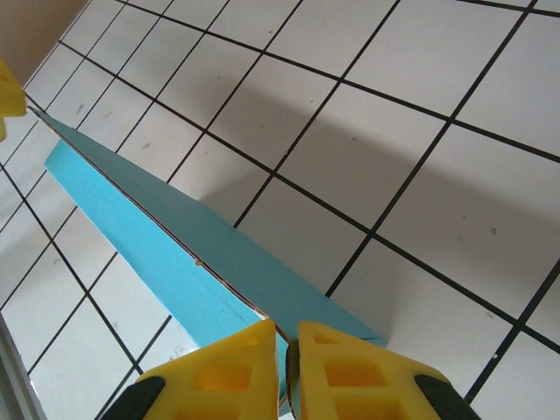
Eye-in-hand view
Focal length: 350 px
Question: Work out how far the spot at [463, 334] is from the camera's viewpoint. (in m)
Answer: 0.202

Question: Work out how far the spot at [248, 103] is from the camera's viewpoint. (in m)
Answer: 0.336

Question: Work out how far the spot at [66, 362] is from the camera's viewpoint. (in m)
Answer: 0.324

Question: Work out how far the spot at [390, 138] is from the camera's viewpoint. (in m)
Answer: 0.262

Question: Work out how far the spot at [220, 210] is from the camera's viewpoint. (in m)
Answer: 0.307

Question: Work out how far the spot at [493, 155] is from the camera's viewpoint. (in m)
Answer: 0.228

